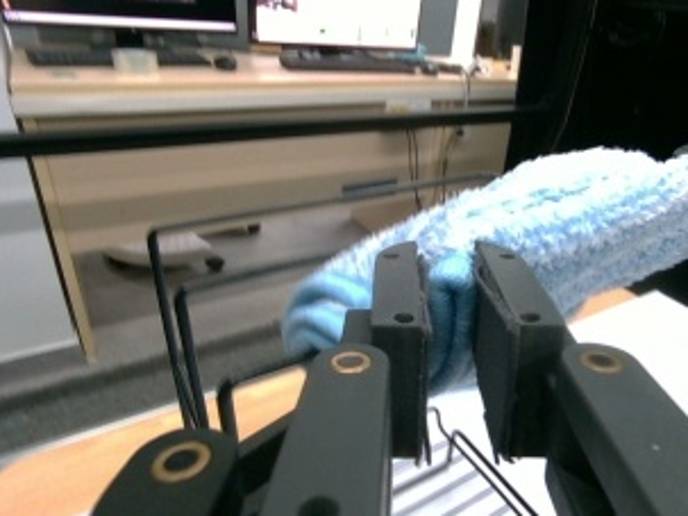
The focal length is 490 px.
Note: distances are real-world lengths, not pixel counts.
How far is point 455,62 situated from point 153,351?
144.7cm

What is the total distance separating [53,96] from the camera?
3.636 ft

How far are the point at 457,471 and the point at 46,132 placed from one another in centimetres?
86.0

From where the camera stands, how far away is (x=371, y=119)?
116.4 centimetres

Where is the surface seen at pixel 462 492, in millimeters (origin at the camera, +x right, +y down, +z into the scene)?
(98, 194, 399)

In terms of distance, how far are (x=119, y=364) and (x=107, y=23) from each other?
0.960m

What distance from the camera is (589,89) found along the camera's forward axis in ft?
4.540

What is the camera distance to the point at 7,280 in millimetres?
1243

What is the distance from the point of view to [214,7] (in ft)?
5.108

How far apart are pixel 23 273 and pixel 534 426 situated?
1425mm

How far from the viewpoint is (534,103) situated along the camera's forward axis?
144.2 cm

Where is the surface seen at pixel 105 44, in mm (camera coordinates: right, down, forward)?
(-707, -639, 1543)

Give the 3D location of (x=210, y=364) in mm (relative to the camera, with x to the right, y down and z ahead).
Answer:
(-375, 303, 1443)

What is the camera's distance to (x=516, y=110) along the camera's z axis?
136.3 centimetres

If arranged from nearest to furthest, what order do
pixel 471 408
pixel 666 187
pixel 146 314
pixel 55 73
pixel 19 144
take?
1. pixel 666 187
2. pixel 471 408
3. pixel 19 144
4. pixel 55 73
5. pixel 146 314

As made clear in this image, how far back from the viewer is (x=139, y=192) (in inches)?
52.39

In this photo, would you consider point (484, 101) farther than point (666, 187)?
Yes

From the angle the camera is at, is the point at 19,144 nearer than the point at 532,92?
Yes

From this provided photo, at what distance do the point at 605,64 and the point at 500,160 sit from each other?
52.3cm

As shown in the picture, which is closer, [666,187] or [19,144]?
[666,187]

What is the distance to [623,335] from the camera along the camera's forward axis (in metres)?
0.594

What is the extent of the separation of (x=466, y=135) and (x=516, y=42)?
74.8 cm

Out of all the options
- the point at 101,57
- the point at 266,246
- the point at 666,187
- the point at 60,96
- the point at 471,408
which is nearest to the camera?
the point at 666,187
